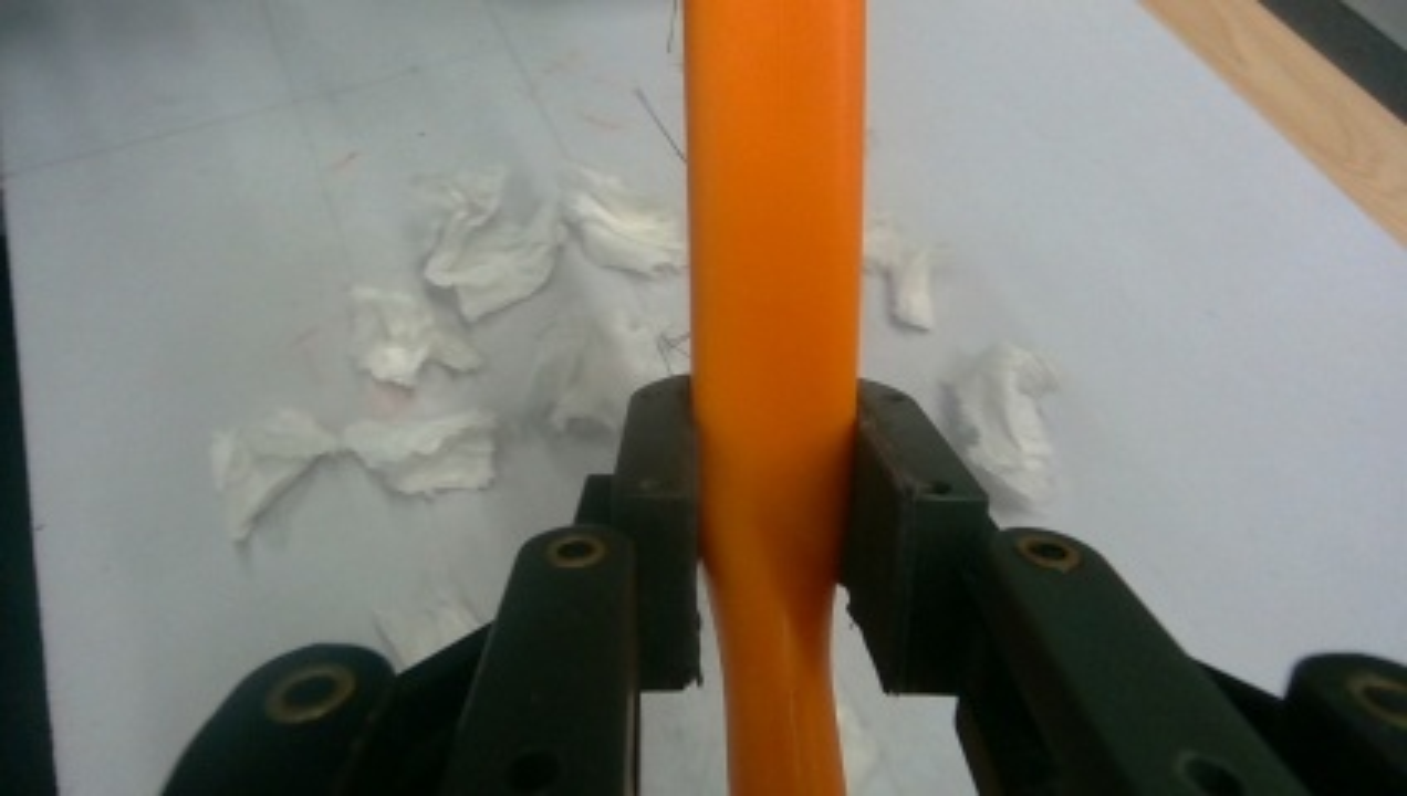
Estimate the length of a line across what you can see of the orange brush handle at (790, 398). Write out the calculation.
Actual span ~ 2.0 cm
Opposite edges: (695, 398), (854, 398)
Span in the image = 854 - 695 = 159 px
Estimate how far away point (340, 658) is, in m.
0.061
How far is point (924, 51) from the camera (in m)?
0.329
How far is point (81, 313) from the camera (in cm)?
24.6
